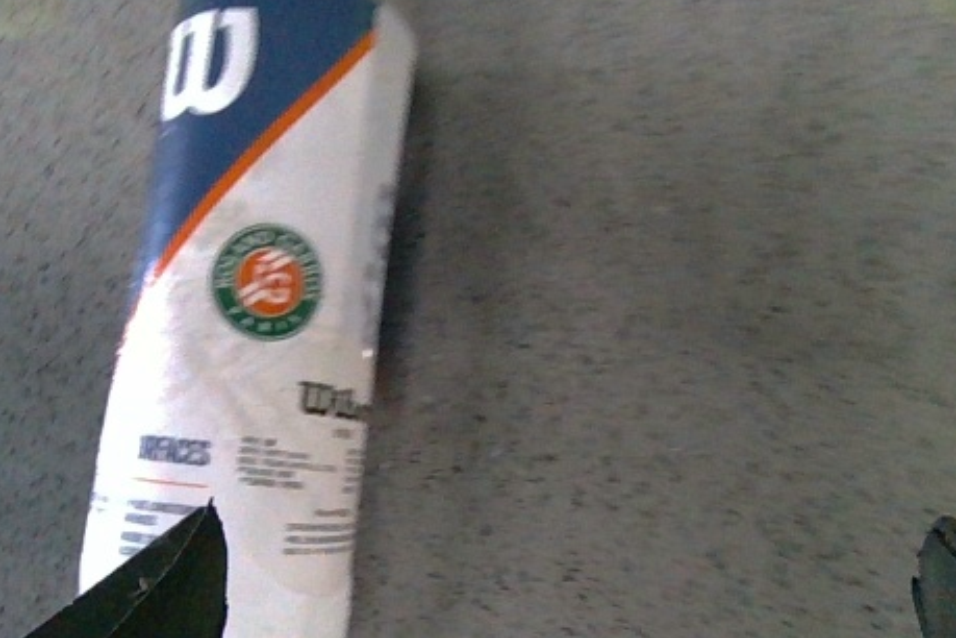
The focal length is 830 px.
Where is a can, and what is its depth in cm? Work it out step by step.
Position in the image: (240, 397)
Edges: (125, 328), (374, 358)
Size in the image = √((374 − 125)² + (358 − 328)²) = 251 px
True size ≈ 6.7 cm
Depth = focal length × true size ÷ size in the image = 830 × 6.7 ÷ 251 = 22.2 cm
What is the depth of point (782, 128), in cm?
25.3
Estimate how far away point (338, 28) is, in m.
0.234
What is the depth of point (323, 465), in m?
0.221
